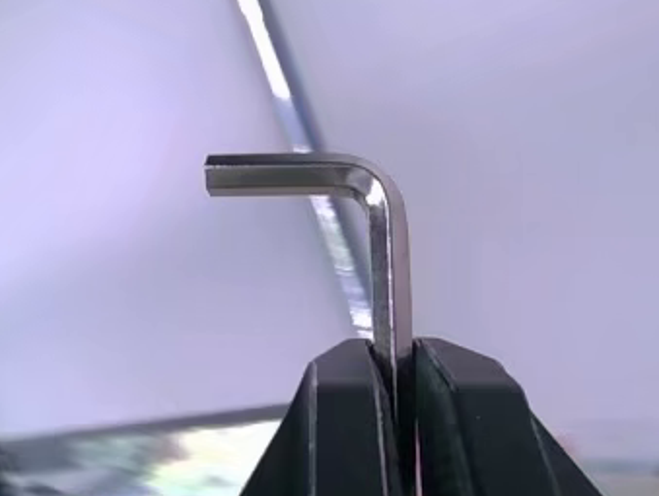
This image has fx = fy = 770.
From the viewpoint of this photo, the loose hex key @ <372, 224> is 9.8 cm away.
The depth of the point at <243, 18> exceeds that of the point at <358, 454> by 93.0 cm.
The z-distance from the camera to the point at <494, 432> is 7.1 cm.
